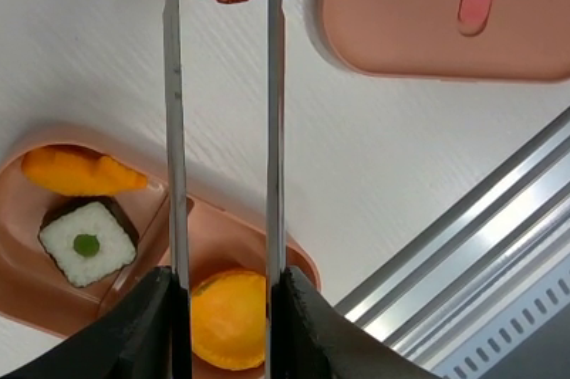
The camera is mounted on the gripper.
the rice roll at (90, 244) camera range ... 29.4 centimeters
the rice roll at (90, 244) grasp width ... 4.4 centimeters
